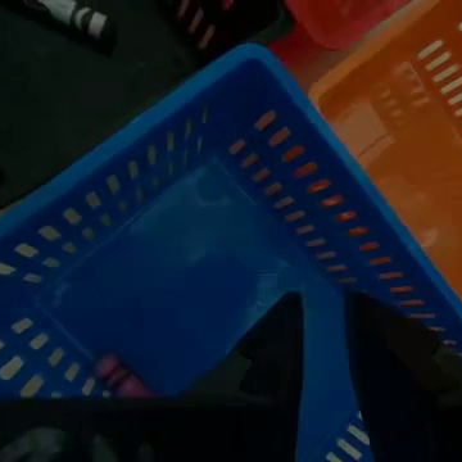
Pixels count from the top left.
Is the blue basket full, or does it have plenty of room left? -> The blue basket is mostly empty, with plenty of room left.
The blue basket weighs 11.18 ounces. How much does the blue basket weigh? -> The blue basket weighs 11.18 ounces.
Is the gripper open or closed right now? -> It looks open.
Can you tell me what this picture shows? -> It is a dim view looking down past dark gripper fingers into a blue plastic basket with slotted sides and a small pinkish object in one corner, with an orange basket and something red nearby.
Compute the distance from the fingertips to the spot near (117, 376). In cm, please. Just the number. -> 8.6
